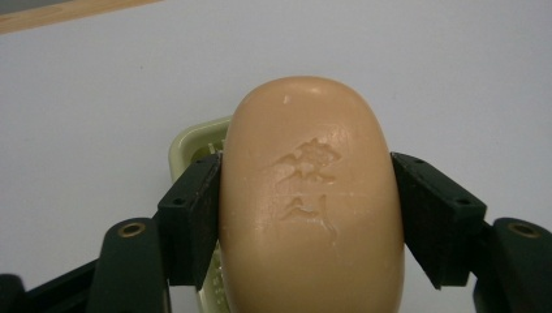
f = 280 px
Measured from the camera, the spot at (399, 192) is 8.7 centimeters away.
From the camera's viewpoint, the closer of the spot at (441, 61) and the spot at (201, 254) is the spot at (201, 254).
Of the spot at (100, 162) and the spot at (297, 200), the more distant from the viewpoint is the spot at (100, 162).
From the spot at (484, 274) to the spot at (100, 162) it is 21.6 centimeters.
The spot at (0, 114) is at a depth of 21.5 centimeters.
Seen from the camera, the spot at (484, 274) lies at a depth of 6.4 centimeters.
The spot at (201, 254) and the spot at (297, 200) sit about 2.9 centimeters from each other.
